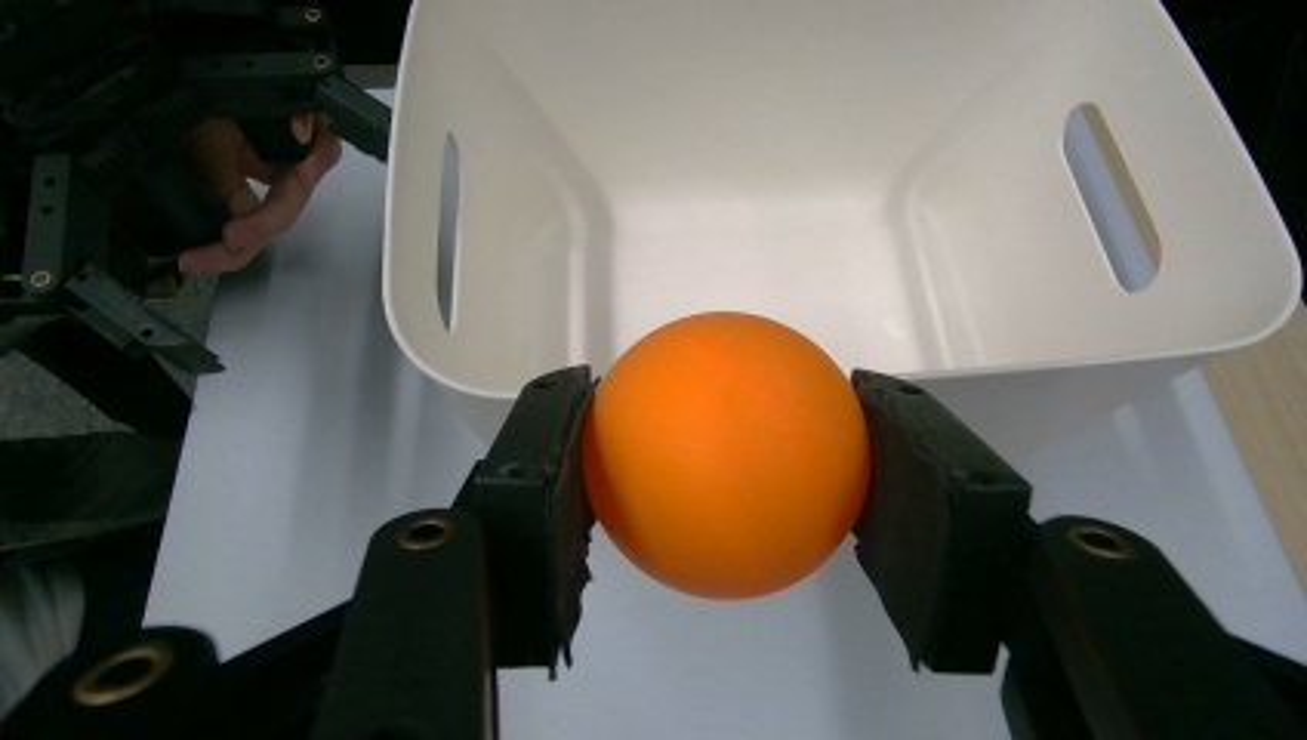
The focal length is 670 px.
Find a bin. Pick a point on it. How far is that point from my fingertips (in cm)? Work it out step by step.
Where the fingertips would meet: pixel (704, 421), depth: about 11.2 cm
Bin: pixel (803, 186), depth: about 36.4 cm
Forward = object depth - fingertip depth = 36.4 - 11.2 = 25.2 cm
Right of the fingertips: about 7.4 cm
Down from the fingertips: about -10.9 cm
Distance = sqrt(forward^2 + right^2 + down^2) = sqrt(25.2^2 + 7.4^2 + (-10.9)^2) = 28.4 cm
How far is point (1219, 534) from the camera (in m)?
0.301
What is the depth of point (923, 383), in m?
0.174
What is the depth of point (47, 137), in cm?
20.7
